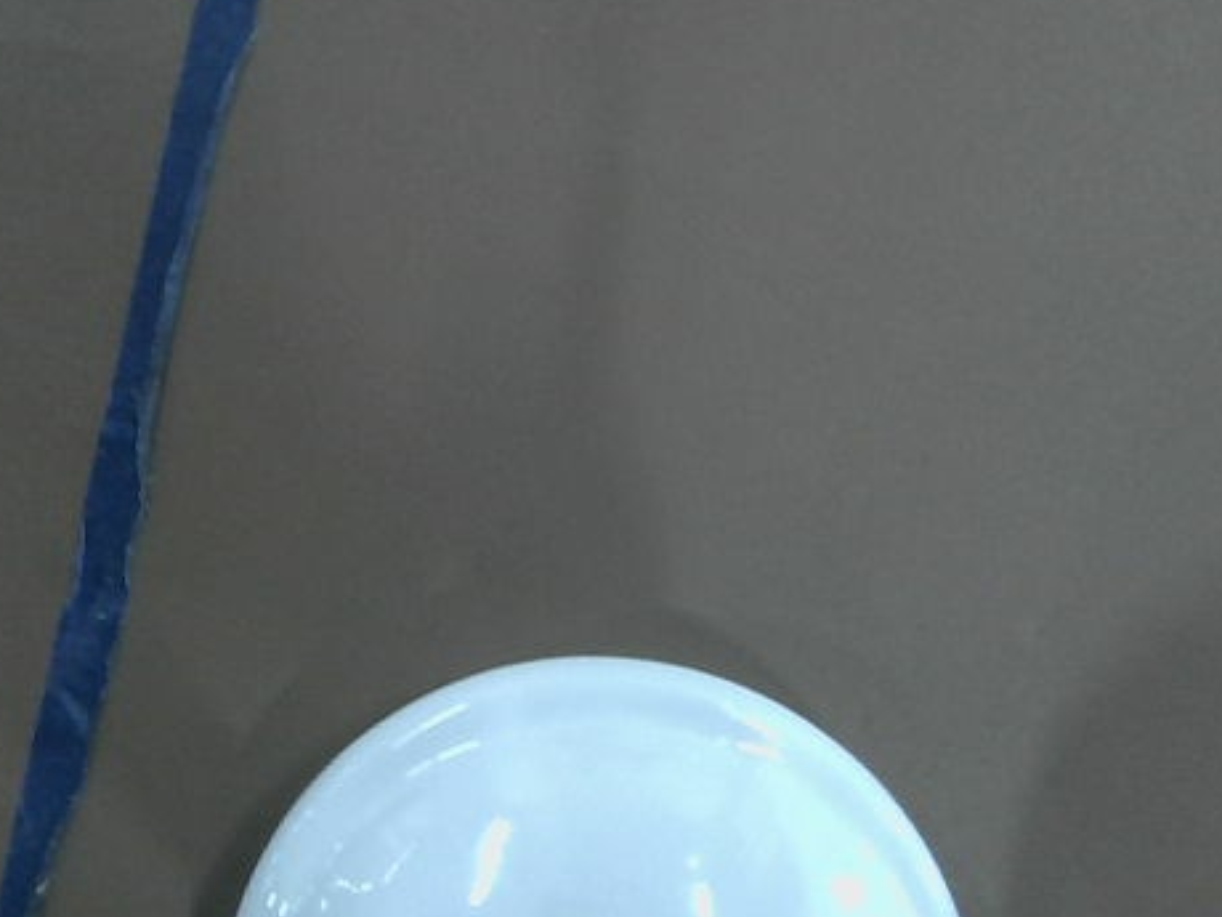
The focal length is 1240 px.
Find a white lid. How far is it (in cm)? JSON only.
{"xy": [604, 857], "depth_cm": 17.3}
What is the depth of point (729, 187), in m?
0.185
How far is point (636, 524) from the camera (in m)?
0.186
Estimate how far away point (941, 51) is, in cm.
18.4
